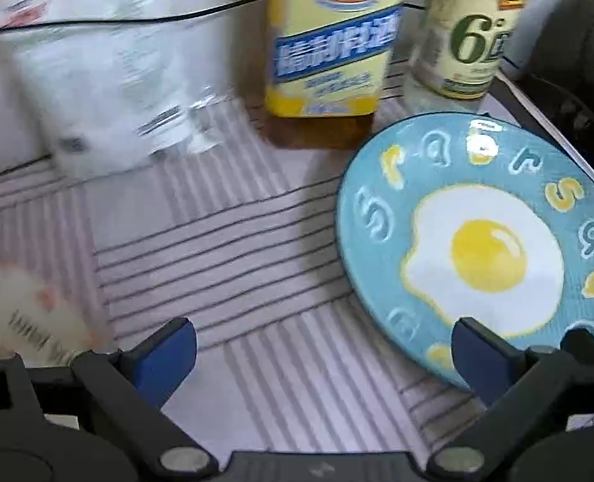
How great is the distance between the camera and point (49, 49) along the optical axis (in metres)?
0.200

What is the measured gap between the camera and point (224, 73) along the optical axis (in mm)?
316

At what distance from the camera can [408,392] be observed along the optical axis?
229 millimetres

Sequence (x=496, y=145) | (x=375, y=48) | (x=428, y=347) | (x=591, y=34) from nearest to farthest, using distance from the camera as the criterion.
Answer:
1. (x=428, y=347)
2. (x=375, y=48)
3. (x=496, y=145)
4. (x=591, y=34)

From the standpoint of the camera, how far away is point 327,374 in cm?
23.2

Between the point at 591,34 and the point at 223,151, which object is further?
the point at 591,34

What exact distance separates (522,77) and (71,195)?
1.540 feet

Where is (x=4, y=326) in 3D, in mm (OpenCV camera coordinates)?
(-150, 45, 204)

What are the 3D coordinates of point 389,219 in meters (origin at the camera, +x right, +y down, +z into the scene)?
(0.055, -0.013, 0.276)

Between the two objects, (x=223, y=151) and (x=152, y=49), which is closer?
(x=152, y=49)

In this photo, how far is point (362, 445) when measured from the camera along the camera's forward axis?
0.698 ft

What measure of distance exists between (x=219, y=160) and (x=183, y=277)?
86 millimetres

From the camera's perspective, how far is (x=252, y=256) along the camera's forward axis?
26.4cm

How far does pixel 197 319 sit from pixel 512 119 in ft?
0.951

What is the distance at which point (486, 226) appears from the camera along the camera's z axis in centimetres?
28.1

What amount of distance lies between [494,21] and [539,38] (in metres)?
0.251

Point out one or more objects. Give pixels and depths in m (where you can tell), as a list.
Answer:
- blurred white plastic bag (107, 41): 0.211 m
- thin black cable (0, 31)
- grey-and-white striped cloth (212, 230): 0.271 m

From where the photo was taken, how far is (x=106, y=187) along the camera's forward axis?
28.2 cm
